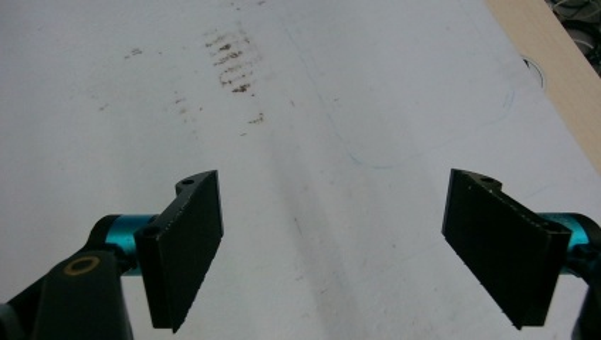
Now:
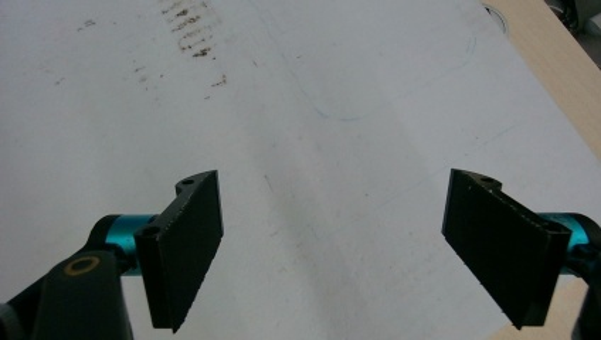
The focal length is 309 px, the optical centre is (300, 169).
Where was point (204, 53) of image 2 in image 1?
[244, 89]
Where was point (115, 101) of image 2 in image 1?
[154, 131]
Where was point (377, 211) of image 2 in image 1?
[403, 264]
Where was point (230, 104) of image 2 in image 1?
[265, 142]
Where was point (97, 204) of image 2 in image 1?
hidden
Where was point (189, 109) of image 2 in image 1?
[225, 145]
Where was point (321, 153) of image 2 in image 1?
[351, 200]
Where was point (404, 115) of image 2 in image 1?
[437, 167]
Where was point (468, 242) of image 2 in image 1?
on the gripper
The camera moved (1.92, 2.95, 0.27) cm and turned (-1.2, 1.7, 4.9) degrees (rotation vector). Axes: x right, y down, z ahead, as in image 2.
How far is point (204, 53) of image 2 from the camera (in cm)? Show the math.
Same point in image 1: (244, 89)
Lens distortion: small
Without the rotation = (244, 89) rotated by (1.2, -1.7, -4.9) degrees = (227, 87)
Shift in y = 87 - 53 = 34 px
Pixels from centre = 87 - 169 = -82 px
Depth = (focal length × move down - pixels from centre × move ahead) / shift = (309 × 2.95 - (-82) × 0.27) / 34 = (911.55 - (-22.14)) / 34 = 933.69 / 34 = 27.5 cm
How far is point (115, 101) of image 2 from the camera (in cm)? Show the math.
Same point in image 1: (154, 131)
Lens distortion: small
Without the rotation = (154, 131) rotated by (1.2, -1.7, -4.9) degrees = (139, 137)
Shift in y = 137 - 101 = 36 px
Pixels from centre = 137 - 169 = -32 px
Depth = (focal length × move down - pixels from centre × move ahead) / shift = (309 × 2.95 - (-32) × 0.27) / 36 = (911.55 - (-8.64)) / 36 = 920.19 / 36 = 25.6 cm
